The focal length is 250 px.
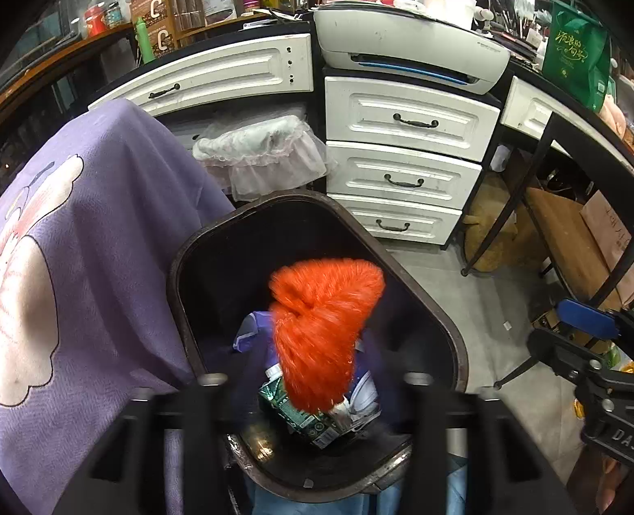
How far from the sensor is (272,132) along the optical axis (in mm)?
548

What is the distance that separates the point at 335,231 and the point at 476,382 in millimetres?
705

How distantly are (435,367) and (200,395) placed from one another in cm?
21.1

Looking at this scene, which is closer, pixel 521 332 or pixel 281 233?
pixel 281 233

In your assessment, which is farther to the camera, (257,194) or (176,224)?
(257,194)

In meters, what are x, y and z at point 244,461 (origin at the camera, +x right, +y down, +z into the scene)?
(-0.054, 0.150, 0.132)

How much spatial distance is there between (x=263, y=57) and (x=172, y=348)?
1.868 ft

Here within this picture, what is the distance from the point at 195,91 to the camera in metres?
0.48

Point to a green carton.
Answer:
(291,410)

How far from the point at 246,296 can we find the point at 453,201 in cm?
64.0

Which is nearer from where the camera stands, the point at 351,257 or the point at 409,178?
the point at 351,257

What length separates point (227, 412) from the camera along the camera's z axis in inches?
2.68

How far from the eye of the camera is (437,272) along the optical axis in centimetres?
83.0

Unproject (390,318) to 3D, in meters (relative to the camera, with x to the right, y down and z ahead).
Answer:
(0.083, 0.068, 0.265)

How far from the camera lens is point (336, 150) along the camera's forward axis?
60.2cm

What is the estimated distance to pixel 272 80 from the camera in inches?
18.17

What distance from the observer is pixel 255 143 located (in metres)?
0.57

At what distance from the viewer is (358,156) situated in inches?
23.82
